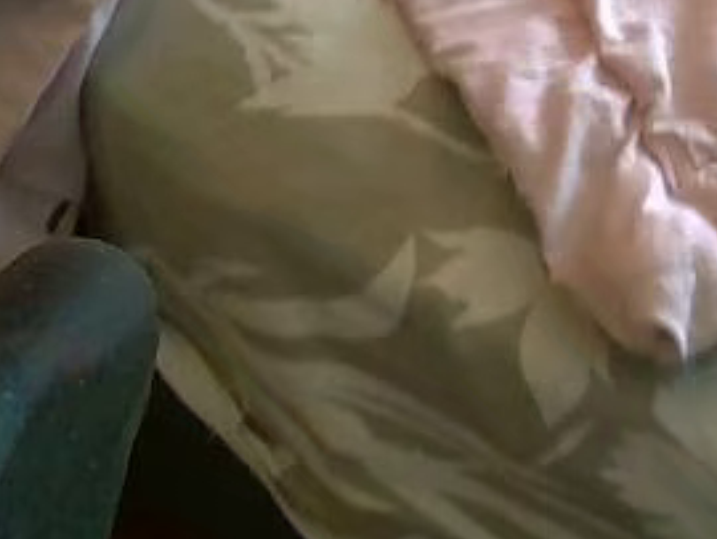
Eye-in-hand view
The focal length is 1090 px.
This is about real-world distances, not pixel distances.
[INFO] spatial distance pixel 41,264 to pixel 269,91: 293 millimeters
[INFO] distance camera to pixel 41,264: 91 millimeters
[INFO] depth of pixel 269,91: 378 millimeters
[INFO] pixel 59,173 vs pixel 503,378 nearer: pixel 503,378
